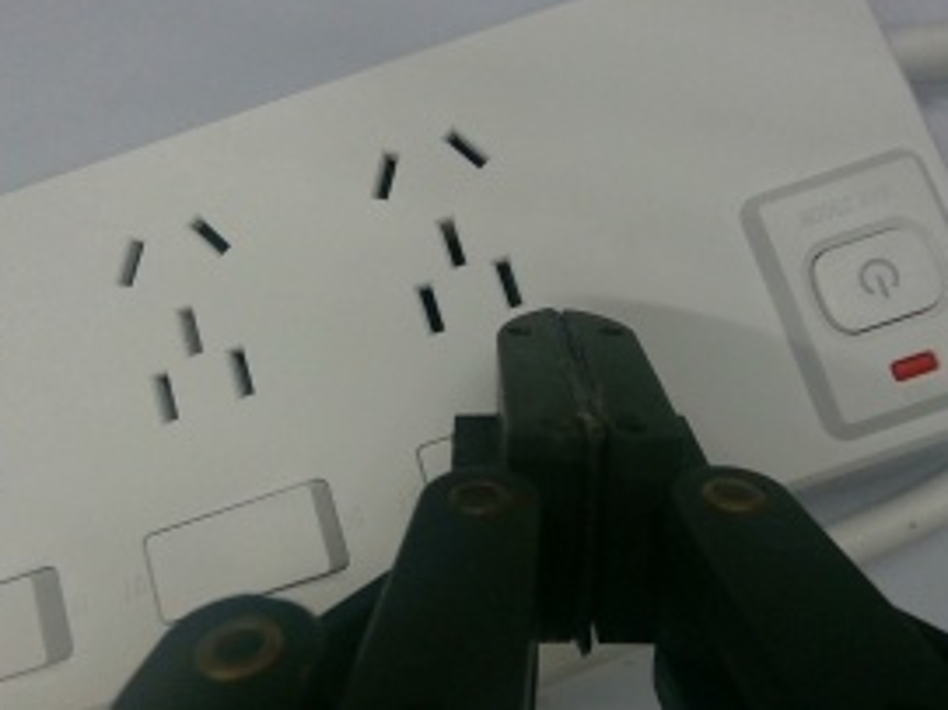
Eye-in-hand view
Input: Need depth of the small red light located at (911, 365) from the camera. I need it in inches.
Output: That's 4.3 in.
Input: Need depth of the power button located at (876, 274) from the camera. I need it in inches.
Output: That's 4.4 in.
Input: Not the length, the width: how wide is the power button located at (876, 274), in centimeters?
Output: Around 1.2 cm across.
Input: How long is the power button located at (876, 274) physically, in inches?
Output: Approximately 0.7 in.
